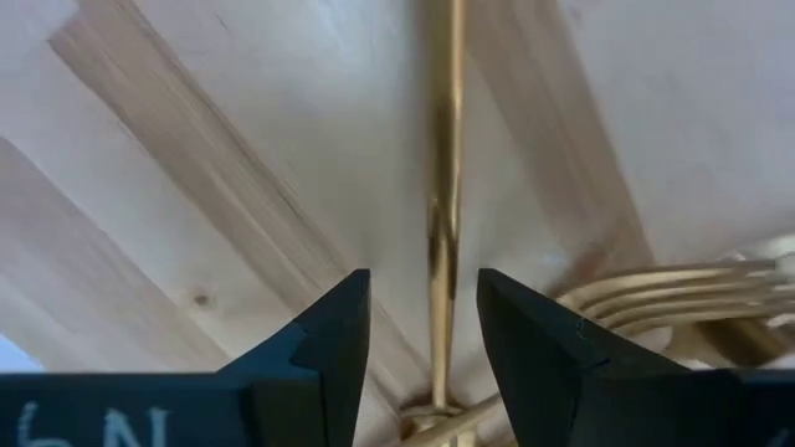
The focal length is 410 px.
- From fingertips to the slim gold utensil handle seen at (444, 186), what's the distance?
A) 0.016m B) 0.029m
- B)
